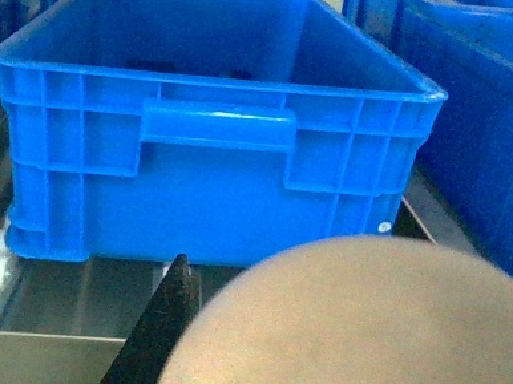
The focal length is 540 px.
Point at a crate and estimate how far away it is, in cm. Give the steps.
Pixel: (225, 126)
Edges: (9, 116), (428, 131)
Span in the image = sqrt((428 - 9)^2 + (131 - 116)^2) = 419 px
Actual span ≈ 29.0 cm
Depth = focal length * actual span / span in the image = 540 * 29.0 / 419 = 37.4 cm
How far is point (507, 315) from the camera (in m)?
0.076
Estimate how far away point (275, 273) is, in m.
0.086
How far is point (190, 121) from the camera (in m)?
0.349
